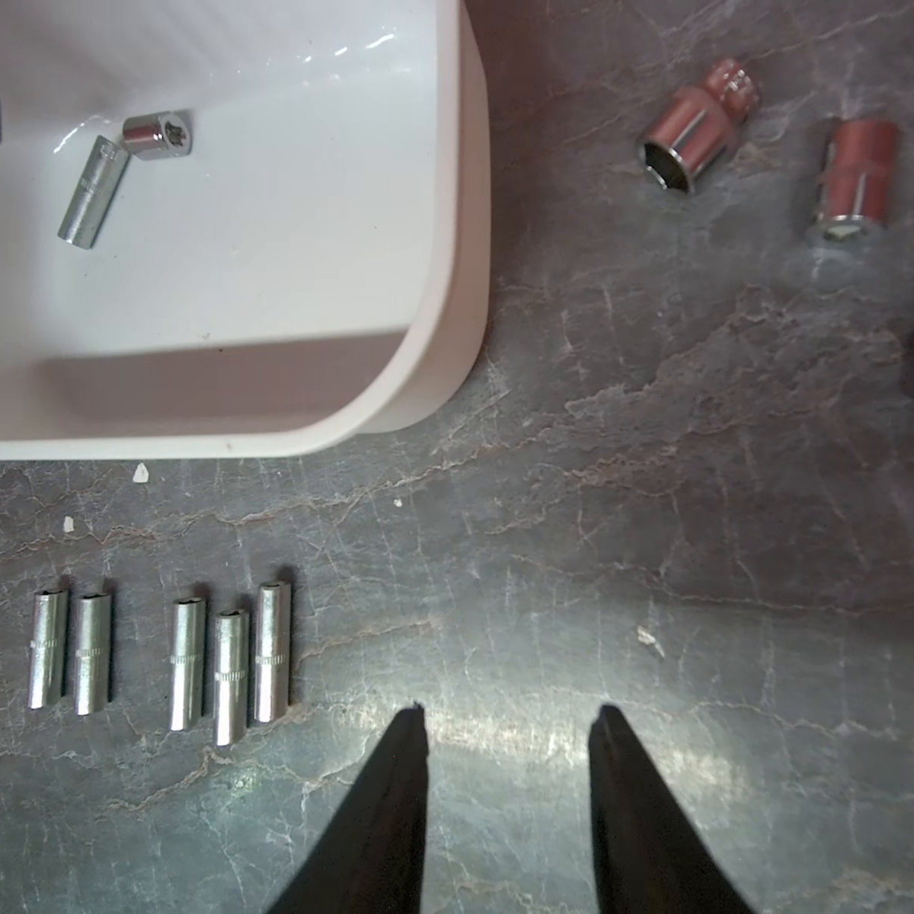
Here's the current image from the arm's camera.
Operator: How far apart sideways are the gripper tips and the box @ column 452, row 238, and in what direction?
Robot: left: 0.012 m
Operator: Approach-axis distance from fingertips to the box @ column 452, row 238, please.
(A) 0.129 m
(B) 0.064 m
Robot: B
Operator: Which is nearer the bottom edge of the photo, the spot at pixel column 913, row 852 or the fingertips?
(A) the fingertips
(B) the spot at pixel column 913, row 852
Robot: B
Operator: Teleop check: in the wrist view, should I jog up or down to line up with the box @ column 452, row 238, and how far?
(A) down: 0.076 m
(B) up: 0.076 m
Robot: B
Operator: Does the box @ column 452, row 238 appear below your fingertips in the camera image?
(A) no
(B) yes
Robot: A
